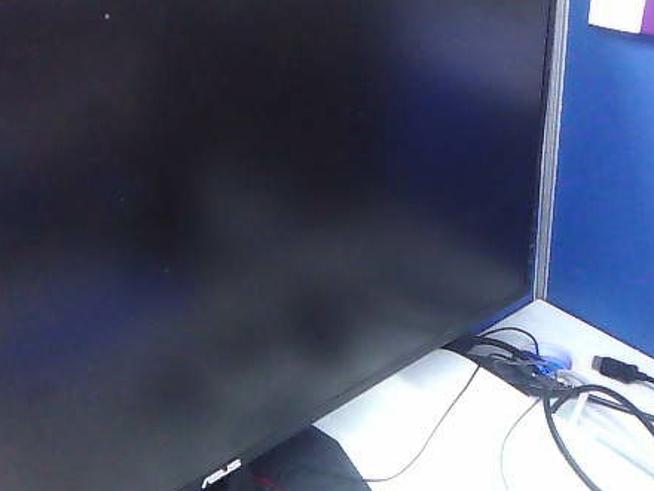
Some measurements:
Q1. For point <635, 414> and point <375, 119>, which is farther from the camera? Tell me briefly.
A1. Point <635, 414>, I'd say.

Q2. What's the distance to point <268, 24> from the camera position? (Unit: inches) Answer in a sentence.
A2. The depth is 13.7in.

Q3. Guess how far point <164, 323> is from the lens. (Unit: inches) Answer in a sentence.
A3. I'd estimate 15.0in.

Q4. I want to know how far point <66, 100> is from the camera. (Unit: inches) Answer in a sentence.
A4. It's roughly 11.9in from the lens.

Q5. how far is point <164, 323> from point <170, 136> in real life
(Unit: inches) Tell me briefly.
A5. About 4.3in, straight-line.

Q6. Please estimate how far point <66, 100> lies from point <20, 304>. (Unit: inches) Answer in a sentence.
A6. They're about 4.0in apart.

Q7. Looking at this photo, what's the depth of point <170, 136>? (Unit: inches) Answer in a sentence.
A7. It's 13.3in away.

